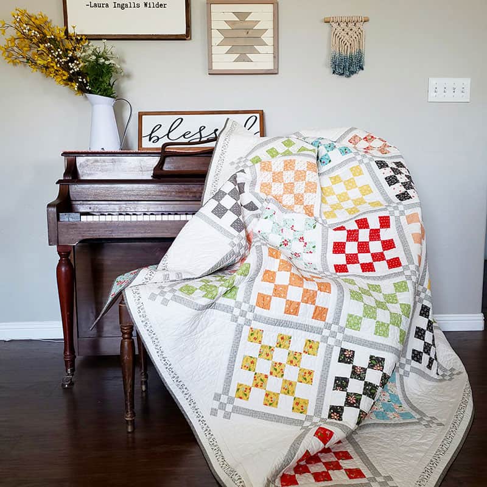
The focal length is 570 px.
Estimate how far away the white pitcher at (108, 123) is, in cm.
244.1
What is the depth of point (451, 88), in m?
2.70
